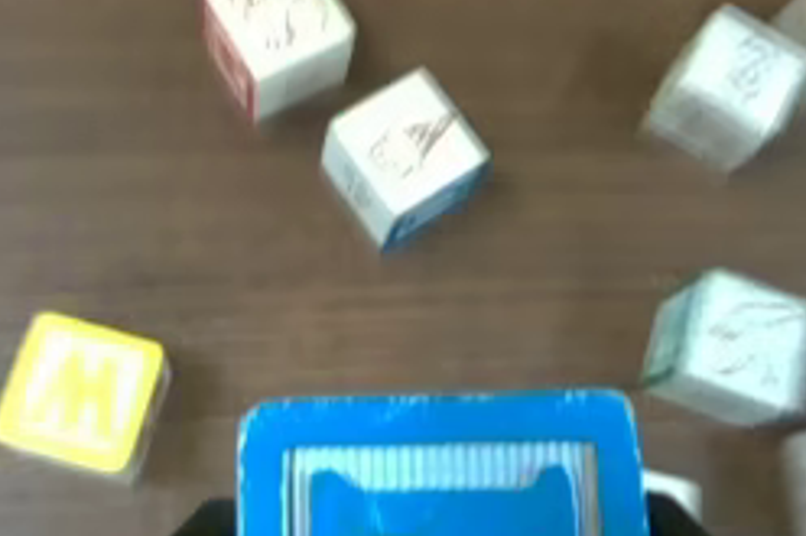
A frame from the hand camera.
> If the arm picks up the white cube at pixel (401, 160) and sets it down on the pale cube at pixel (736, 79), is its sideways motion in the image rightward?
Yes.
> With a horizontal ruler's zero at the left edge of the photo, which has the larger reading, the pale cube at pixel (736, 79) or the white cube at pixel (401, 160)?
The pale cube.
